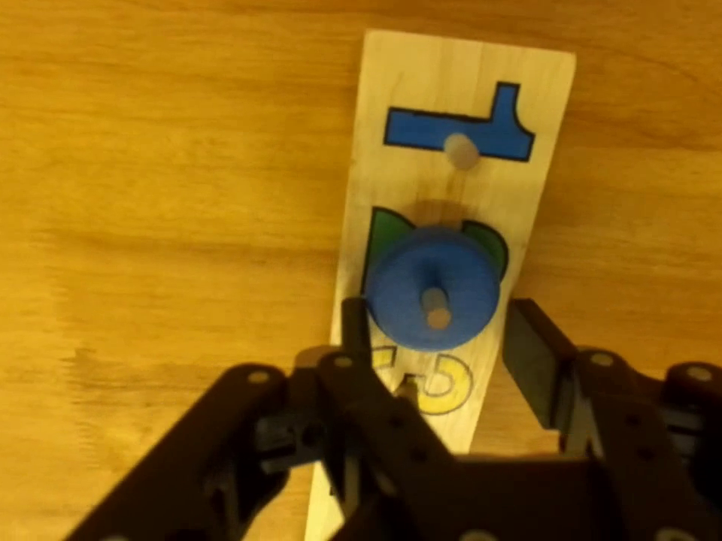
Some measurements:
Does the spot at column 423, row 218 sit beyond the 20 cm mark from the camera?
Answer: No
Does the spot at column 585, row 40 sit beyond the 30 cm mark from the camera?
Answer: No
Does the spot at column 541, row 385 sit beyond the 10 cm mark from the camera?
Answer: Yes
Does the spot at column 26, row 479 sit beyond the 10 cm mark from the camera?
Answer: Yes
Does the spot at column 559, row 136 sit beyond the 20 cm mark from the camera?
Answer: No
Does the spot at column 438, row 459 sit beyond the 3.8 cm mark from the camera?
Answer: Yes
